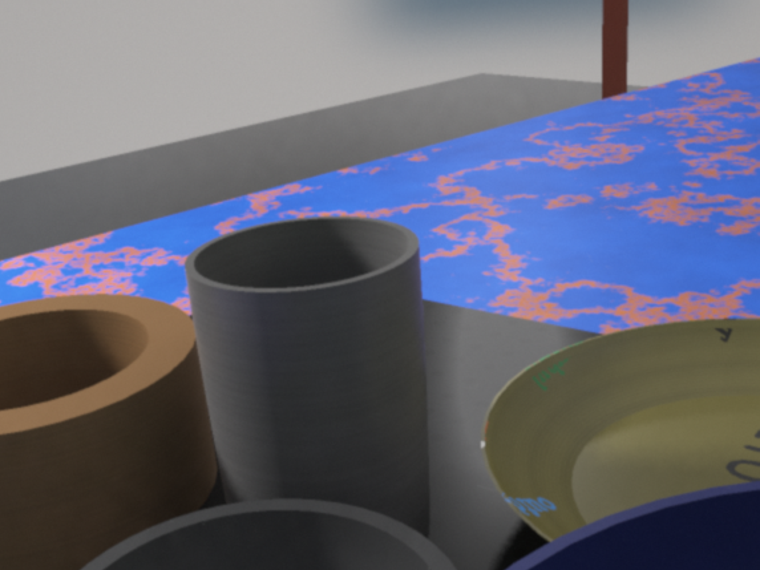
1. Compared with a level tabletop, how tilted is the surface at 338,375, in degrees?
89
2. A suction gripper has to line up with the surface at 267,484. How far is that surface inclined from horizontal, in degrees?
88
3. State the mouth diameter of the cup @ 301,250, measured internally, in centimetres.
5.6
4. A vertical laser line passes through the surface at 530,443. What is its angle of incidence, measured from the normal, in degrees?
32
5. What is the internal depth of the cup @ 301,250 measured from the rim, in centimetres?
8.2
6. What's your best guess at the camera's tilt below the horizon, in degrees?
20
